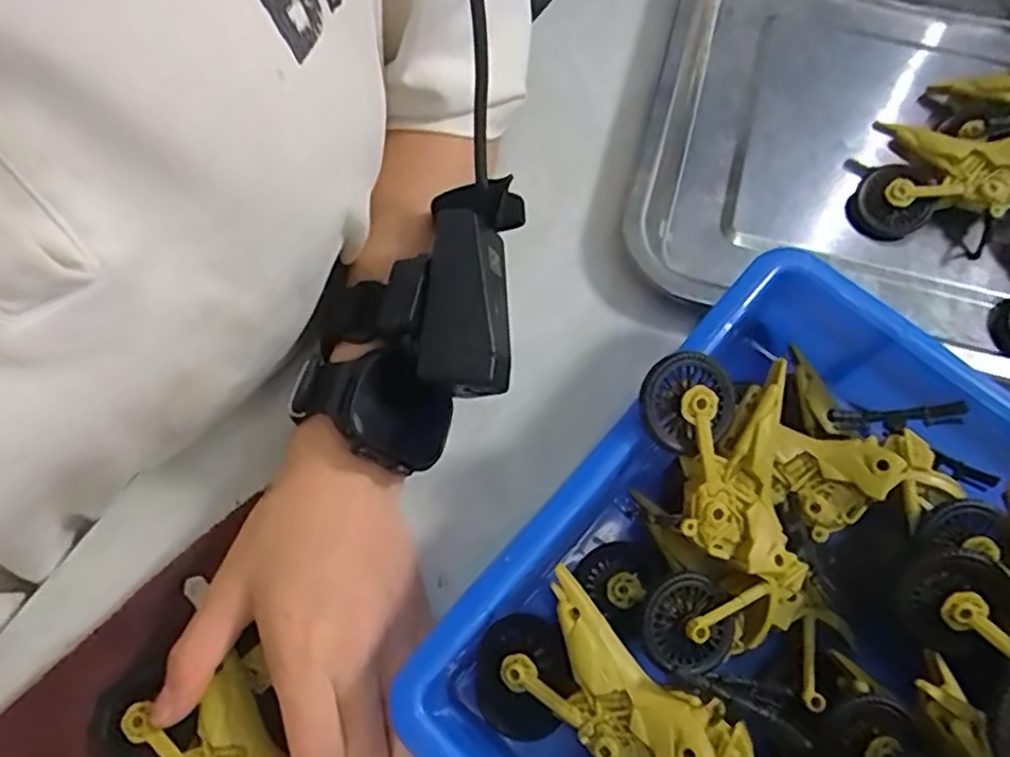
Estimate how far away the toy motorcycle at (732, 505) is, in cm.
26.4
